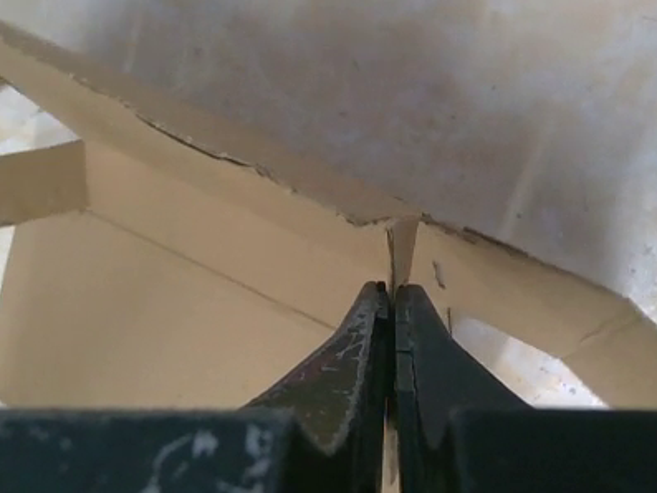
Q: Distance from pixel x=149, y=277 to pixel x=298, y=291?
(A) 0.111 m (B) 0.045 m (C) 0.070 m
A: A
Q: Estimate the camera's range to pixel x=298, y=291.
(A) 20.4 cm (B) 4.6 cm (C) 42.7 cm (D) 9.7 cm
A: C
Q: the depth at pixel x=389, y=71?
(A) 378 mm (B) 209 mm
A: A
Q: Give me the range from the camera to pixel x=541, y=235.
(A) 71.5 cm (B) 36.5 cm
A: B
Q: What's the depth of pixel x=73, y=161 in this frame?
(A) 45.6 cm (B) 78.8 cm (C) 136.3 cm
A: A
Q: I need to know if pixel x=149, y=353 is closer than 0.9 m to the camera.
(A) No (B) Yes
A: B
